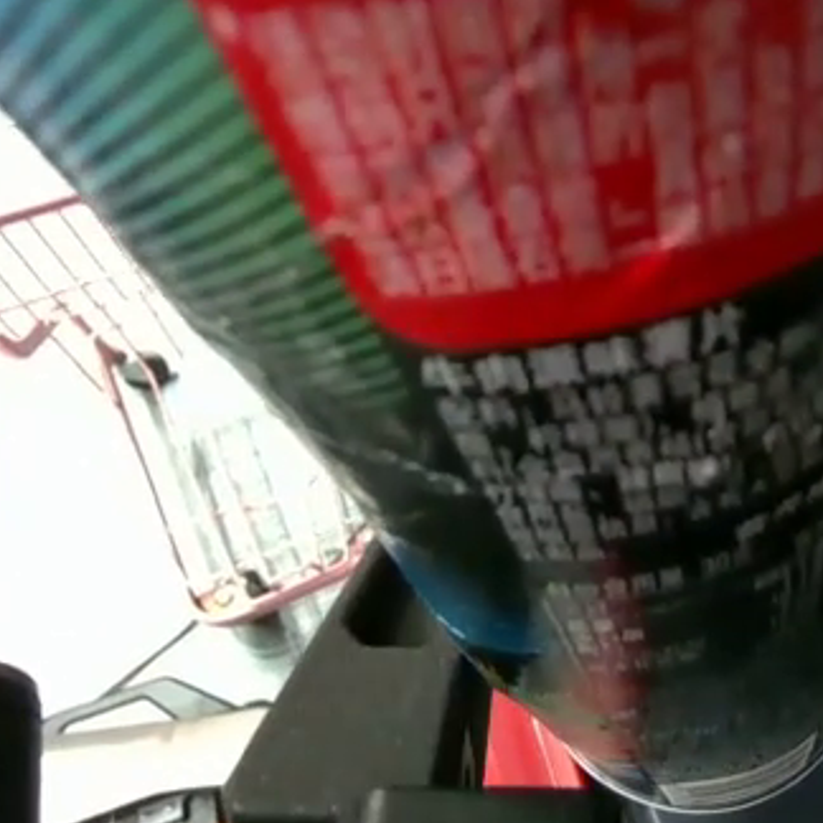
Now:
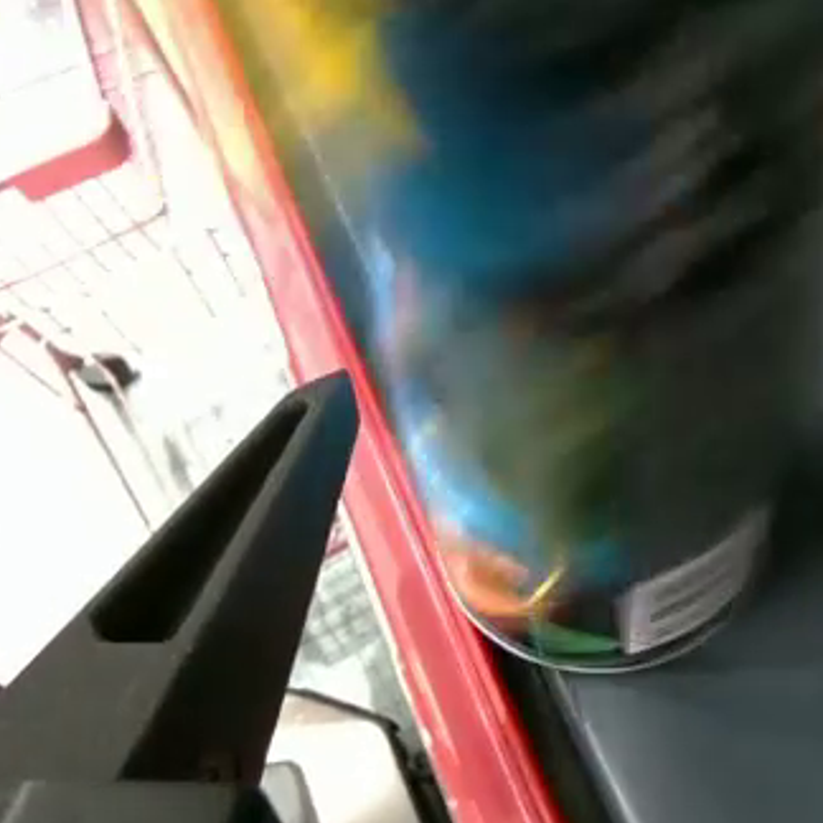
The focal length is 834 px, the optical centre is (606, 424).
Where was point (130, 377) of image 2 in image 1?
[168, 377]
